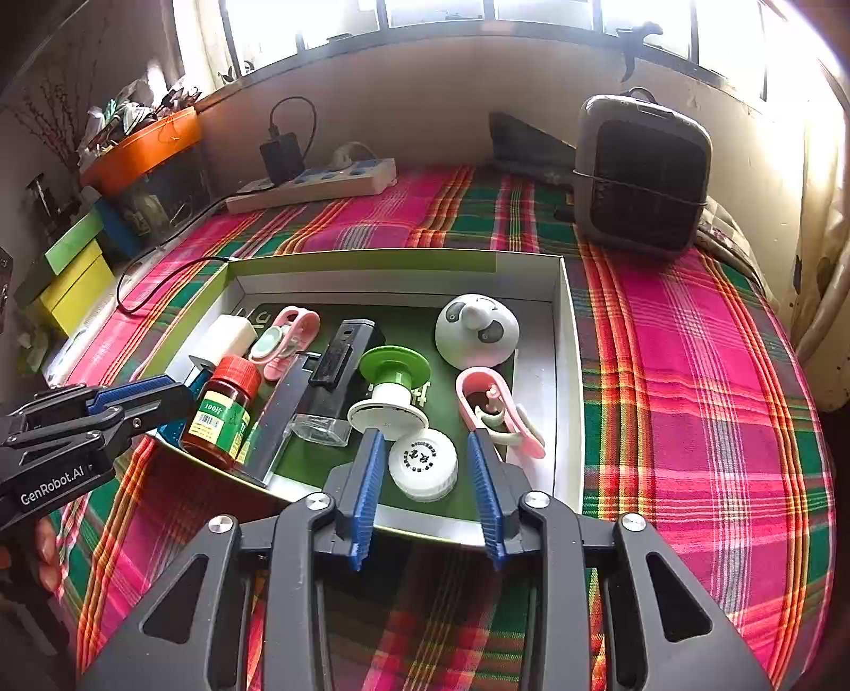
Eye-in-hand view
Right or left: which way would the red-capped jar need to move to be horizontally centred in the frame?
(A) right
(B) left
A
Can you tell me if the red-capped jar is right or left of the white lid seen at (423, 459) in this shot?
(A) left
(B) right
A
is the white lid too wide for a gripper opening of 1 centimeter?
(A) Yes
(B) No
A
